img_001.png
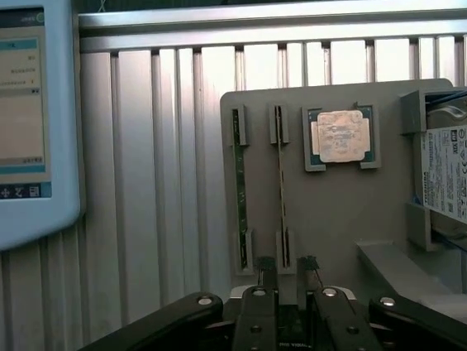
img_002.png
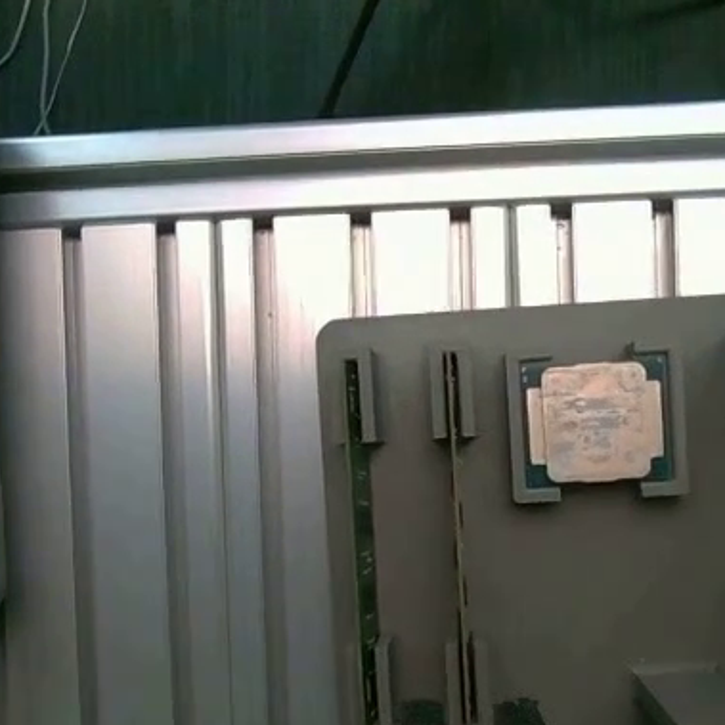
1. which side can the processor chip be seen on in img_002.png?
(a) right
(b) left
(a) right
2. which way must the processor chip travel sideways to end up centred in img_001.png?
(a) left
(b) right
(a) left
